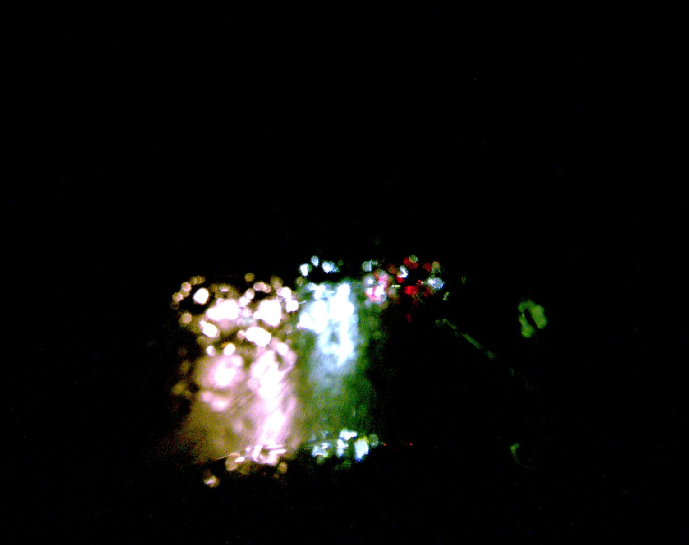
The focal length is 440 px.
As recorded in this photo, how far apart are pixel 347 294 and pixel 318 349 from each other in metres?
19.5

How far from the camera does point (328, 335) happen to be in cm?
1091

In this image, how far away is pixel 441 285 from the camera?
32681 mm

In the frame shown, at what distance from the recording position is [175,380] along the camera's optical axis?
656 centimetres

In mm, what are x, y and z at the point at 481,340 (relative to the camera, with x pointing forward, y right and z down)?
(9142, 2915, 1441)

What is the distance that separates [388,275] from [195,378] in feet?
60.2

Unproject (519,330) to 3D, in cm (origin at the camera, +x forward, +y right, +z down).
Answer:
(802, 330, 108)

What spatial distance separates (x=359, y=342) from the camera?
32.8 ft

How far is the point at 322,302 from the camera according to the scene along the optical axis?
93.7 ft

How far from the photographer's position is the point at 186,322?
51.4 feet

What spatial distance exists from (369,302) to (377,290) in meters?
0.80

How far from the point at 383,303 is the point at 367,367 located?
1723cm

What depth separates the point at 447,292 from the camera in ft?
93.6

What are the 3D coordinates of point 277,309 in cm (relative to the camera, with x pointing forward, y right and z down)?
(1174, -174, 96)

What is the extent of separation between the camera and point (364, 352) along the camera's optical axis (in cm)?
869

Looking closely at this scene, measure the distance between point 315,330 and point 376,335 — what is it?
5.69 feet

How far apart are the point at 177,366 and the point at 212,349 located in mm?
1649

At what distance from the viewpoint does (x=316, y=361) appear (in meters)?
7.93
